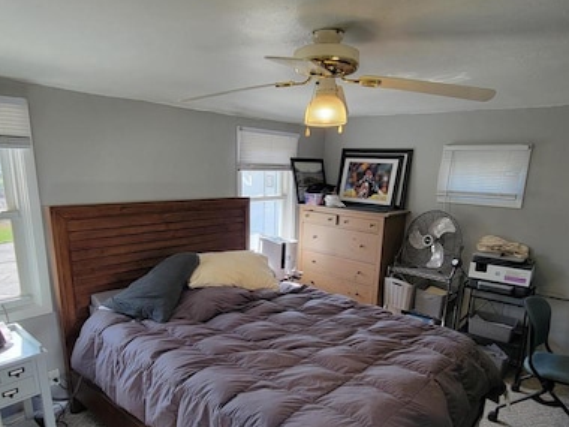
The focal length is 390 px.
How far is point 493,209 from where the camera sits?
3.53 metres

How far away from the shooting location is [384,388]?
1645 mm

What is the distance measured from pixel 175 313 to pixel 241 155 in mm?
1862

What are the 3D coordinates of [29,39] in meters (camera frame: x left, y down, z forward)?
(1.03, -0.68, 1.70)

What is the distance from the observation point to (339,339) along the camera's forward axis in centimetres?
220

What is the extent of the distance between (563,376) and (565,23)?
1.99 metres

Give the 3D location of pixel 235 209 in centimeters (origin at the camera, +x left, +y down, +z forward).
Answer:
(45, -1, 367)

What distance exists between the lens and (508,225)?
3.45 metres

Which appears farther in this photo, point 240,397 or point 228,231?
point 228,231

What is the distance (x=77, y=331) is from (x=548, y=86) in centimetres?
343

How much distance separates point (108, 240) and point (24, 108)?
934 mm

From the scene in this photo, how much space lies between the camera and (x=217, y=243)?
11.6 feet

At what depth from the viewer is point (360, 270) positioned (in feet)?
12.7

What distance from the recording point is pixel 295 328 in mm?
2331

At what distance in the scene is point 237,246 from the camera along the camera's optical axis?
3.69 metres

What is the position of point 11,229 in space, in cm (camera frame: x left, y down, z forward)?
(173, 13, 249)

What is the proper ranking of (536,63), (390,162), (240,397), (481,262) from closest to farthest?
(240,397), (536,63), (481,262), (390,162)

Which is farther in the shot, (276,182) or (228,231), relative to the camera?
(276,182)

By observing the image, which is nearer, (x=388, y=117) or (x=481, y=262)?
(x=481, y=262)

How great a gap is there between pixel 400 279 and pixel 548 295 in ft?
4.06

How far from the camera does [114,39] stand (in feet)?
5.59

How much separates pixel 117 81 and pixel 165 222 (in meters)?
1.09

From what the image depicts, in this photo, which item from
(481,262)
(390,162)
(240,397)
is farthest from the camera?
(390,162)
